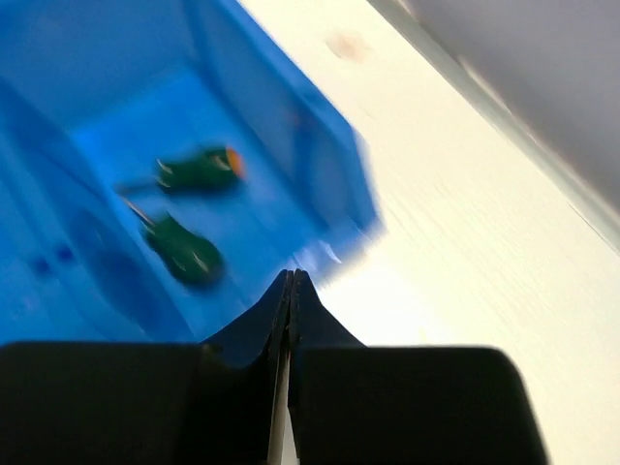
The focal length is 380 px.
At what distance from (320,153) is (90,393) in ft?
0.669

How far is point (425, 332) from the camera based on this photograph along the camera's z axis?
0.268 m

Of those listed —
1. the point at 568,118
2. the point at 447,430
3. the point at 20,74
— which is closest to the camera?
the point at 447,430

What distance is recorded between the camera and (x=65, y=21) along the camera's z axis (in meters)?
0.246

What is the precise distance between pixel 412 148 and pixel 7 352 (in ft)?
1.021

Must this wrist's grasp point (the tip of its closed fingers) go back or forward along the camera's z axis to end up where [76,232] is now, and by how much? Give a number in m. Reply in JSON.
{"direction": "forward", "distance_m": 0.033}

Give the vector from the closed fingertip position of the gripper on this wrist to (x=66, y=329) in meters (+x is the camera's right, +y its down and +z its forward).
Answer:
(-0.097, 0.022, 0.009)

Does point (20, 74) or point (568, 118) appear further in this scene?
point (568, 118)

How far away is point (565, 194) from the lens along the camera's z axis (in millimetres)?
303

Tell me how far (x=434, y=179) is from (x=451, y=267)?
7.3cm

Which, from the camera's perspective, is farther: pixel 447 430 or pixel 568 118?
pixel 568 118

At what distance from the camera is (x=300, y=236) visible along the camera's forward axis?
0.933ft

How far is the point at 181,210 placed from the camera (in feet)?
0.948

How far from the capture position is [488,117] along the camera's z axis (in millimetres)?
324

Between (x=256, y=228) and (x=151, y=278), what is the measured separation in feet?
0.269

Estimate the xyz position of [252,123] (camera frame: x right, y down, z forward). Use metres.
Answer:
(-0.045, -0.090, 0.296)

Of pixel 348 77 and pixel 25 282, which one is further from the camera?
pixel 348 77

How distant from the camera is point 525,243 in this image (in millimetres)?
290

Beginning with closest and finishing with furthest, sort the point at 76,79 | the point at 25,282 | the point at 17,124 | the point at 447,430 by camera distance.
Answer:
the point at 447,430, the point at 25,282, the point at 17,124, the point at 76,79

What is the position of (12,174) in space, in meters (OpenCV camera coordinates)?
(-0.141, -0.030, 0.177)

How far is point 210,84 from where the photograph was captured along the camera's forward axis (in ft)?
1.051

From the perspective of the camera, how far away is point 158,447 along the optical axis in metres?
0.029

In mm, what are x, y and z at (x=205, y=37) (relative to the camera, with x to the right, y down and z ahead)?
(-76, -146, 273)

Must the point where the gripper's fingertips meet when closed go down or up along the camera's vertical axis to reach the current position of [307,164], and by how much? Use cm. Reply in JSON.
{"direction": "up", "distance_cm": 6.6}

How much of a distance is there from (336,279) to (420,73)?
20.3 cm

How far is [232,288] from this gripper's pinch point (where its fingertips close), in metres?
0.134

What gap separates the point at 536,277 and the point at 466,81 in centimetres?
18.0
